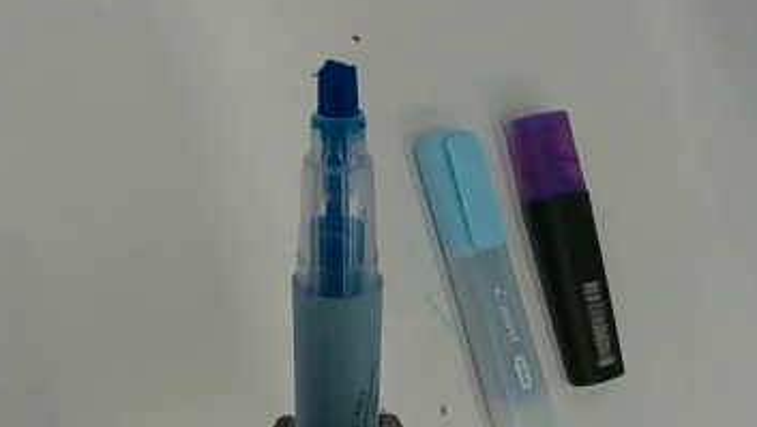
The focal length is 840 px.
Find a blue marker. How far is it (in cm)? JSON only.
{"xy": [337, 284], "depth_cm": 10.3}
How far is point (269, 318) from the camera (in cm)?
27.4
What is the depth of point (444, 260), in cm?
30.5
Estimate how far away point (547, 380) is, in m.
0.322
